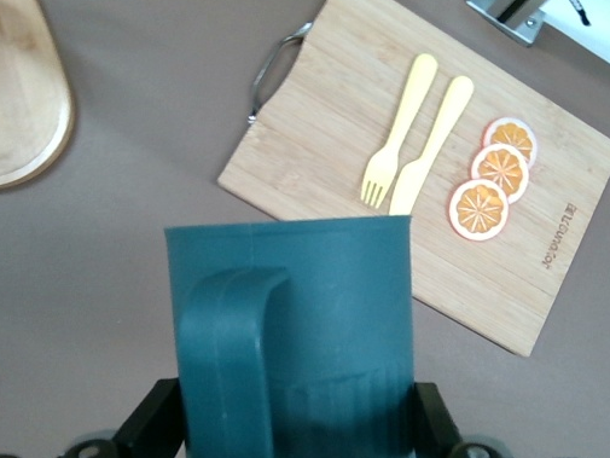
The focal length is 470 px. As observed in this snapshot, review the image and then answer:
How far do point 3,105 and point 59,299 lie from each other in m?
0.17

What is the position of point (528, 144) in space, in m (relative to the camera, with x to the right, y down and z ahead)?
(0.217, -0.082, 0.445)

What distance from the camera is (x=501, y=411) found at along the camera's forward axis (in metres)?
0.43

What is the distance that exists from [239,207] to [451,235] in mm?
195

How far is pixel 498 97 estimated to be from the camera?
0.45m

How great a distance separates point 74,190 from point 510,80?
1.372ft

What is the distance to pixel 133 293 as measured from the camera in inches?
15.96

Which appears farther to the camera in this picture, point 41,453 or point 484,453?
point 41,453

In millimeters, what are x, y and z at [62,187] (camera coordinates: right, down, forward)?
(-207, -35, 408)

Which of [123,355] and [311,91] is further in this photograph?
[311,91]

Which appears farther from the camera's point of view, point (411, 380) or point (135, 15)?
point (135, 15)

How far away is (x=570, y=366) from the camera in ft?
1.47

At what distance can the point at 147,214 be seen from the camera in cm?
41.4

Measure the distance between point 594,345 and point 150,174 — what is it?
1.504 feet

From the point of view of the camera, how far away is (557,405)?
1.445 feet

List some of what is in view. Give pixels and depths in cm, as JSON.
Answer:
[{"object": "cup", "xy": [323, 306], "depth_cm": 11.3}]

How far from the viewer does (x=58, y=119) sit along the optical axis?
0.40 m

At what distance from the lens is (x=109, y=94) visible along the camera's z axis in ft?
1.38
